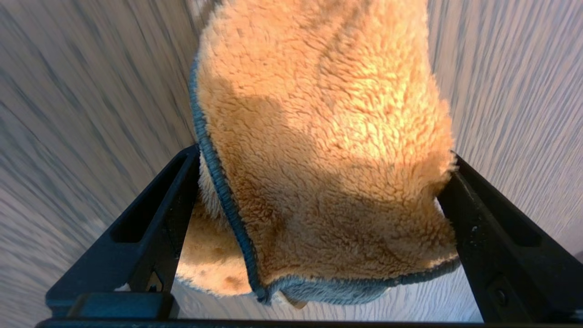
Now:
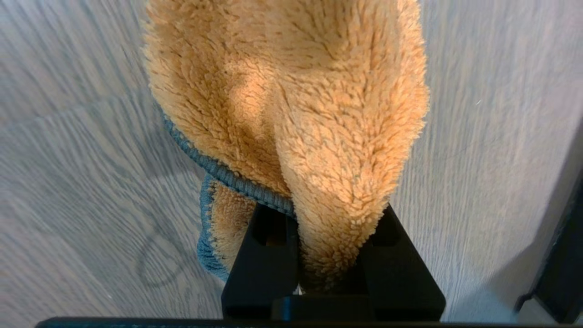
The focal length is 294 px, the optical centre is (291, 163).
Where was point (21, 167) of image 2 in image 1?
out of view
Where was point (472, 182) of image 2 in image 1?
[546, 187]
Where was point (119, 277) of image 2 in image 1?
out of view
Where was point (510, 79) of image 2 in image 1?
out of view
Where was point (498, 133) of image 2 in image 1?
out of view
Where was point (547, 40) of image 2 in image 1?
out of view
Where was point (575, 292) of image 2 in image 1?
out of view
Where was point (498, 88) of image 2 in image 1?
out of view
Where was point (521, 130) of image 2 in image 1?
out of view
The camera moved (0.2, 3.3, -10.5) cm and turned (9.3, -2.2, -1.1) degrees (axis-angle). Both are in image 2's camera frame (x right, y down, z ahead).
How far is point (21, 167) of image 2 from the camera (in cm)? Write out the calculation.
In image 1: out of view, so can't triangulate
Estimated depth ≈ 20.4 cm
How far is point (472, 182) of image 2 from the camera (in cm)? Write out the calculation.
In image 1: (546, 187)
Lens distortion: too large to triangulate
Estimated depth ≈ 29.3 cm
